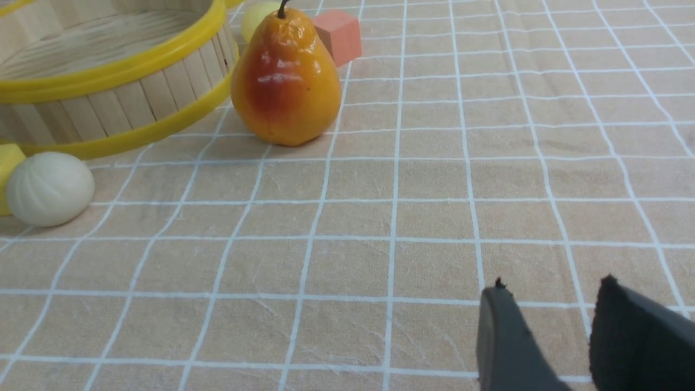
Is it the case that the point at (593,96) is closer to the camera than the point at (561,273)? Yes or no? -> No.
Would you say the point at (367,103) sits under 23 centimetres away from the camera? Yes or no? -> No.
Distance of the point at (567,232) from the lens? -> Around 27.9 centimetres.
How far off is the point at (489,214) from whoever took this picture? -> Around 29.6 centimetres.
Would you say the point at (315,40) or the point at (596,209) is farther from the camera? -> The point at (315,40).
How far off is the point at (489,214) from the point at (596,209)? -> Around 6.1 centimetres.
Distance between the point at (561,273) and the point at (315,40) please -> Around 21.6 centimetres.
